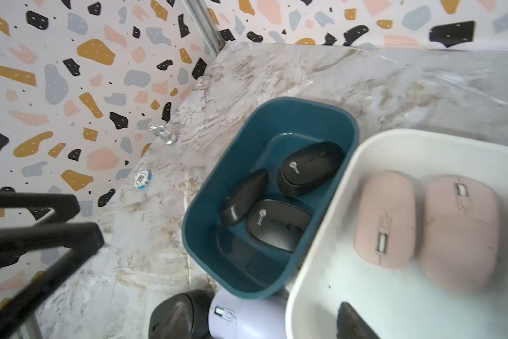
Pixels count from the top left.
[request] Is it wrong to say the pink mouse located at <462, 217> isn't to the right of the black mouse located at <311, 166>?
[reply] yes
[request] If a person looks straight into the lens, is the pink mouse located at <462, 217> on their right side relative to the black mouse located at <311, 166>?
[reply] no
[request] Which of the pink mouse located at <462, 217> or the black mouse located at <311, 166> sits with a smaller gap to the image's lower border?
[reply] the pink mouse
